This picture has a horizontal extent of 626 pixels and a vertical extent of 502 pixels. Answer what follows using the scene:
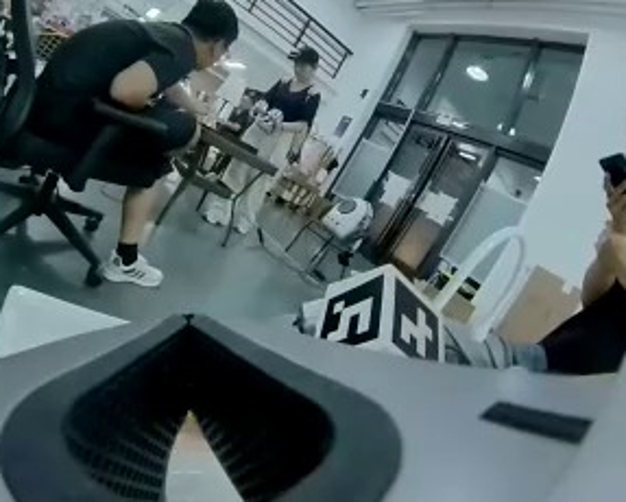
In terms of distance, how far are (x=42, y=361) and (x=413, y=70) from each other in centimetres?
704.5

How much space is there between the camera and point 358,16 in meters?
6.119

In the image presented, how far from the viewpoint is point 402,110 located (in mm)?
5854

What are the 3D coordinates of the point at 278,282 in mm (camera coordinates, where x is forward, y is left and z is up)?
(2419, 237, -226)

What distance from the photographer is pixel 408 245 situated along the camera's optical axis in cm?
545.0

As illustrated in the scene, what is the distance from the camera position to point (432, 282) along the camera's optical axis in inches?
193.04

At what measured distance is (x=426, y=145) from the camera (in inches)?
221.16

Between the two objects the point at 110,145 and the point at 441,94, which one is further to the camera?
the point at 441,94

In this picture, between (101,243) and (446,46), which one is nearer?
(101,243)

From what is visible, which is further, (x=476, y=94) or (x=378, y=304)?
(x=476, y=94)

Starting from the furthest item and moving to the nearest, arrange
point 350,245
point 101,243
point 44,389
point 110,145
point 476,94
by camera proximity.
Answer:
1. point 476,94
2. point 350,245
3. point 101,243
4. point 110,145
5. point 44,389

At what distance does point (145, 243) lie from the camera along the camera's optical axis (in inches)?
61.11

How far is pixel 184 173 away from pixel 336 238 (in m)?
1.544

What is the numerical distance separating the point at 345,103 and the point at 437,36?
87.40 inches

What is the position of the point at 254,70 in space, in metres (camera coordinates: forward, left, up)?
(5.596, 0.937, 3.358)

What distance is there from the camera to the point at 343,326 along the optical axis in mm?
235

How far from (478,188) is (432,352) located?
5.359 m

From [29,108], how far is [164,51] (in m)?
0.429

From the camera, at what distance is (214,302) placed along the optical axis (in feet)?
5.172

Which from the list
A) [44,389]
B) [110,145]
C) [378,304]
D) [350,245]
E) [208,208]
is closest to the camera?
[44,389]

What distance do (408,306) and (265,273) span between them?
2182 mm

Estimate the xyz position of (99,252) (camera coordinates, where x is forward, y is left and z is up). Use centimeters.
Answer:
(120.2, 86.8, -4.7)

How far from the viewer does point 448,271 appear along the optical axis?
497.3 centimetres
